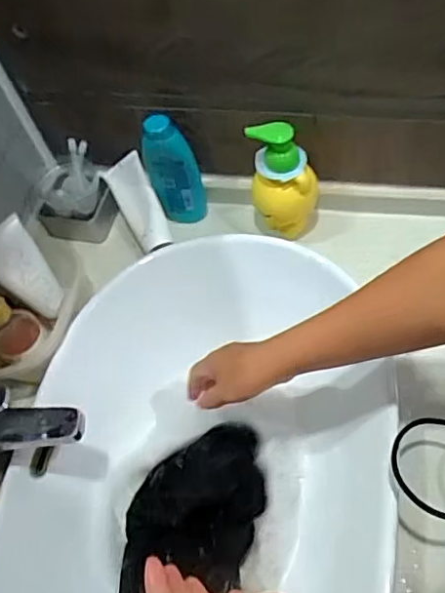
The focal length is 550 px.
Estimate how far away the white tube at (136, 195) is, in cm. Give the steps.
Edge pixels: (118, 162), (161, 247)
Actual span ≈ 12.9 cm
Span in pixels = sqrt((161 - 118)^2 + (247 - 162)^2) = 95 px
Depth = focal length * actual span / span in pixels = 550 * 12.9 / 95 = 74.7 cm
